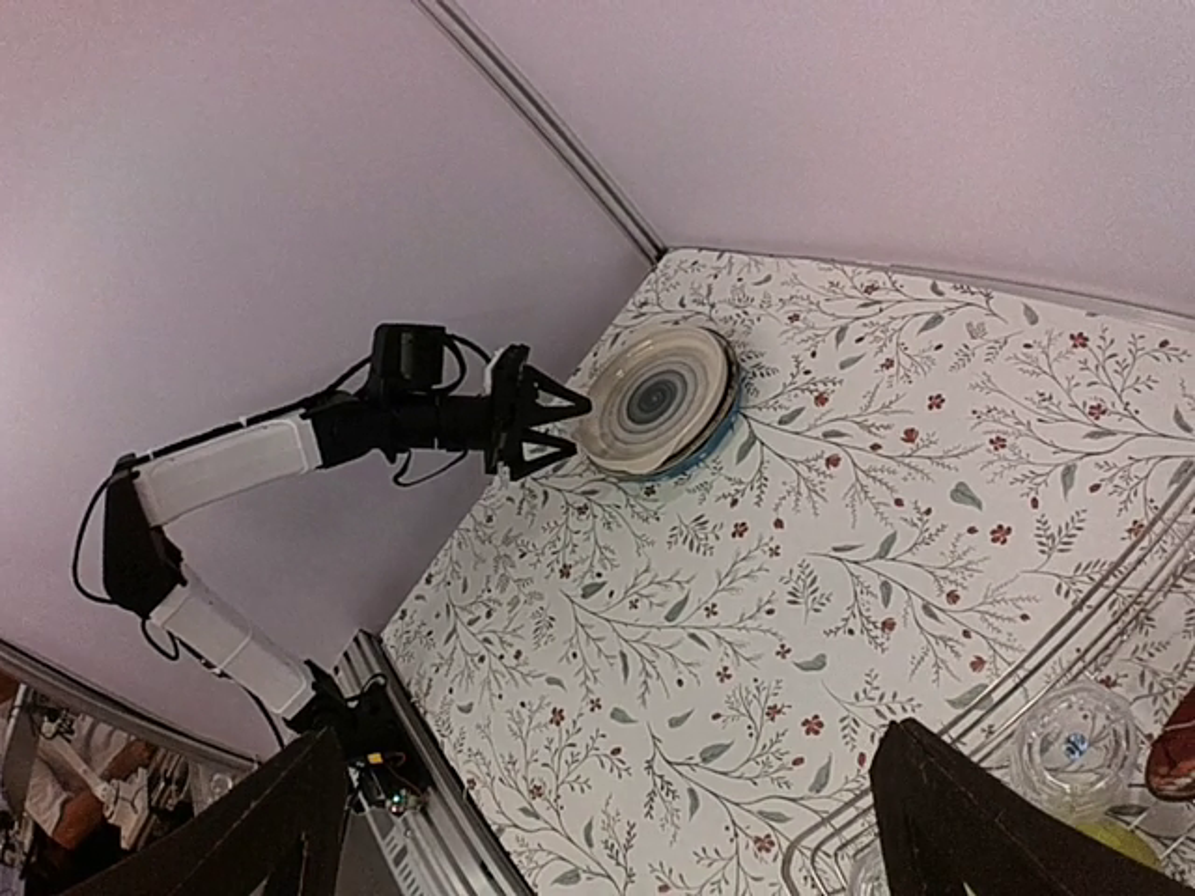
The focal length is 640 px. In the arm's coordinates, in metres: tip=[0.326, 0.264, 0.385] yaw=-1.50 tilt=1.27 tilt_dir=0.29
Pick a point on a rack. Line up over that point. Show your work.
Rack: pixel (1113, 639)
Going straight down, the gripper lands at: (949, 843)
Offset right in the picture ≈ 0.146 m
Offset up in the picture ≈ 0.091 m
Picture right, in the arm's axes = (cos(yaw), sin(yaw)) = (cos(-1.50), sin(-1.50)) = (0.071, -0.997)
Picture up, in the arm's axes = (-sin(yaw), cos(yaw)) = (0.997, 0.071)
Move = offset right * picture right + offset up * picture up = 0.146 * (0.071, -0.997) + 0.091 * (0.997, 0.071) = (0.101, -0.139) m
Goal = tip + move = (0.326, 0.264) + (0.101, -0.139) = (0.427, 0.125) m
Distance to move = sqrt(0.101^2 + (-0.139)^2) = 0.172 m
Lined up already (within 0.02 m)? 0.172 >= 0.02, so no
